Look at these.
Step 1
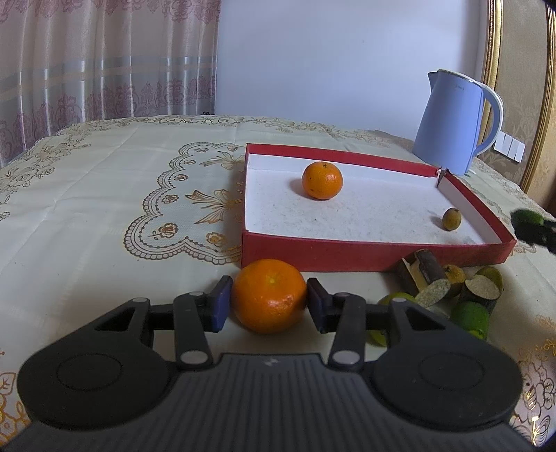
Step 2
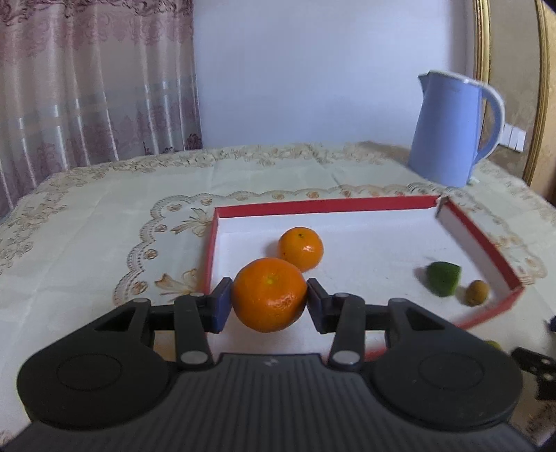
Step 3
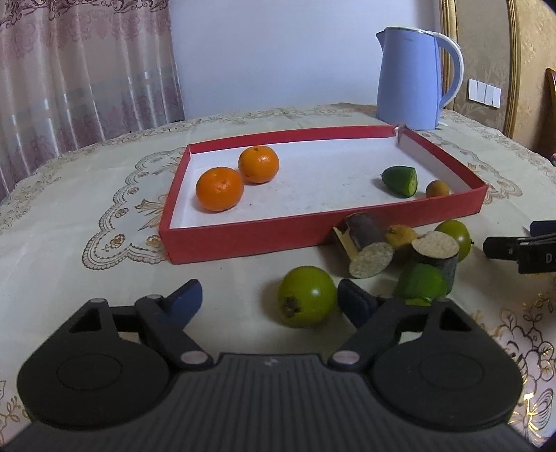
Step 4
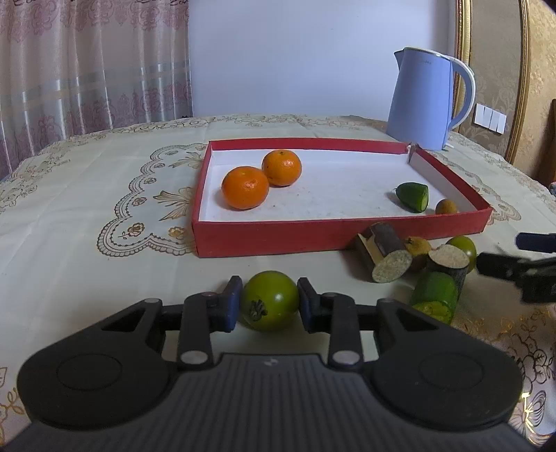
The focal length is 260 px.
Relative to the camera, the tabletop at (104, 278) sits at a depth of 16.7 centimeters.
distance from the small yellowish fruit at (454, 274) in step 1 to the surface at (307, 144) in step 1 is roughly 35.7 centimeters
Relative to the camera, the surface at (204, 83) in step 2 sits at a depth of 109.8 centimeters.
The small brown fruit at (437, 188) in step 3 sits 22.2 centimeters from the camera.
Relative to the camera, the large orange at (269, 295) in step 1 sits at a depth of 12.7 centimeters.
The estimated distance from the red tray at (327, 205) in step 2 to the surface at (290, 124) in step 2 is 90.1 centimeters.
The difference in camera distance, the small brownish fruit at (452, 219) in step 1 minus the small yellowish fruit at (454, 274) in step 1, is 8.5 centimeters.
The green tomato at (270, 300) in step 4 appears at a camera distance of 12.6 centimeters.
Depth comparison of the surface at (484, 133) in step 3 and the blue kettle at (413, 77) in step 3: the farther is the surface at (484, 133) in step 3.
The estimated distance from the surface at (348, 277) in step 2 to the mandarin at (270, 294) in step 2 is 14.0 centimeters.
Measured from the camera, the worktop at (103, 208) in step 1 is 22.8 centimeters away.
